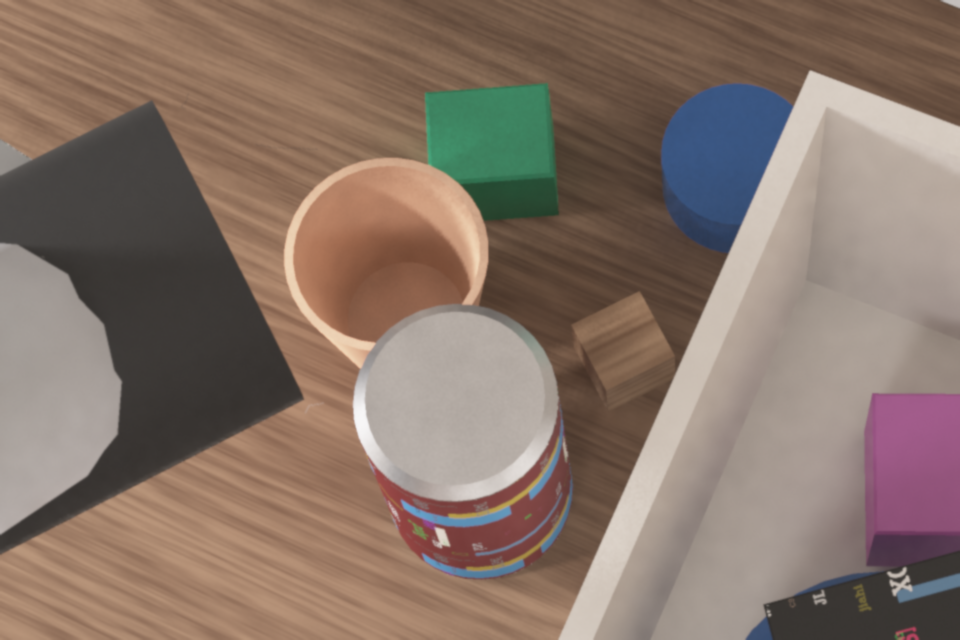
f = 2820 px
- Could you estimate how far pixel <403, 527> is from the camera? Use millimetres.
- 973 millimetres
- What's the z-distance of the cube located at <623, 351> from the camera? Use millimetres.
- 1002 millimetres
- distance the can located at <466, 439> and the cube located at <623, 351>
Use millimetres.
- 121 millimetres
- What's the camera depth reading for pixel <477, 96>? Use millimetres.
- 1020 millimetres
- Depth estimate for the cup located at <383, 250>, please. Use millimetres.
- 1032 millimetres
- How far back from the lens is the cap located at <719, 159>? Use millimetres.
- 1018 millimetres
- How far off is the cup located at <383, 250> from the cap located at <719, 159>? Use millimetres.
- 127 millimetres
